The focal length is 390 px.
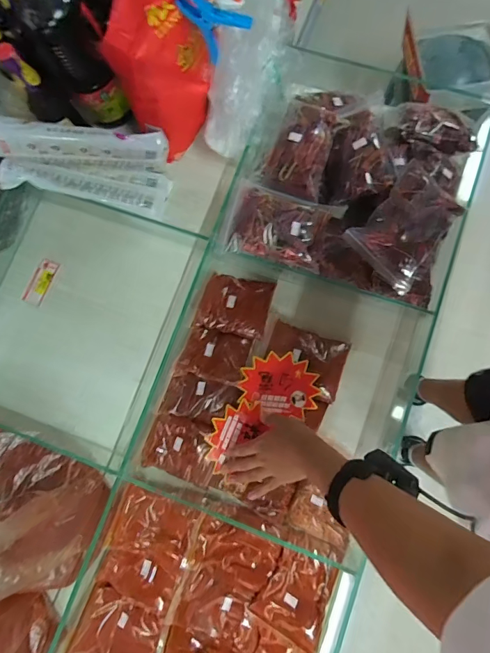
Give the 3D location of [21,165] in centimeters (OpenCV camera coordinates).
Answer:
(-38.8, -28.1, 69.5)

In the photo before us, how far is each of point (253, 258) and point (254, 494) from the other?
38.7 cm

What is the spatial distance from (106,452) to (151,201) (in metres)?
0.466

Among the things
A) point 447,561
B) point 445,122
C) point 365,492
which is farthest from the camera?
point 445,122

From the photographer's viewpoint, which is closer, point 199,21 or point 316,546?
point 199,21

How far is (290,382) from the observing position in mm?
674

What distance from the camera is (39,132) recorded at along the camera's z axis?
64.5 cm

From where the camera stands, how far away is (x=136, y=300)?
0.783 m

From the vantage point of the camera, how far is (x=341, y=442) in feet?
2.207

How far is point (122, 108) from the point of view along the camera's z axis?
777mm

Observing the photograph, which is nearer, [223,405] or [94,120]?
[223,405]

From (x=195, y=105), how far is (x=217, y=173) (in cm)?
14.5

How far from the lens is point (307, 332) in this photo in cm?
69.5

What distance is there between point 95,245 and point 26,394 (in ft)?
1.023

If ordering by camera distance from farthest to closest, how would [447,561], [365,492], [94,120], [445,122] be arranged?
[94,120] → [445,122] → [365,492] → [447,561]

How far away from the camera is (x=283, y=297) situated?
719 millimetres

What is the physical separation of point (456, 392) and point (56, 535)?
0.963 m

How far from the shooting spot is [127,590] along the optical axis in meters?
0.678

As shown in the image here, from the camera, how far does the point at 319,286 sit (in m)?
0.733

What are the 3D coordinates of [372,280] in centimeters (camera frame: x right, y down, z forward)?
(21.5, -7.8, 64.6)

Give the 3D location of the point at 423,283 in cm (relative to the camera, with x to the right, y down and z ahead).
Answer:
(30.1, -7.3, 64.0)

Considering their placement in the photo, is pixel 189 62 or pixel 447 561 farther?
pixel 189 62

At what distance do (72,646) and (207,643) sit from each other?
21.7 cm
